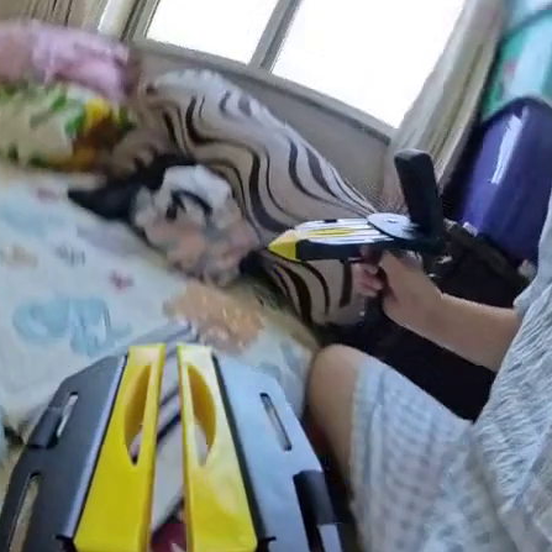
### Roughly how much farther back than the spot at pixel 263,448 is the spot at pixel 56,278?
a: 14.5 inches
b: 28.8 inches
a: 14.5 inches

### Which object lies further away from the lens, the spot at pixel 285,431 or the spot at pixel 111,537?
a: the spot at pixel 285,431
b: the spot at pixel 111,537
a: the spot at pixel 285,431

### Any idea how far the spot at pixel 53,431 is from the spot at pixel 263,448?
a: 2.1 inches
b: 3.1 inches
a: 2.1 inches

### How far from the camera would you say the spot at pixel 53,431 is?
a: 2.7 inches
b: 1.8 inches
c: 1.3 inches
a: 2.7 inches

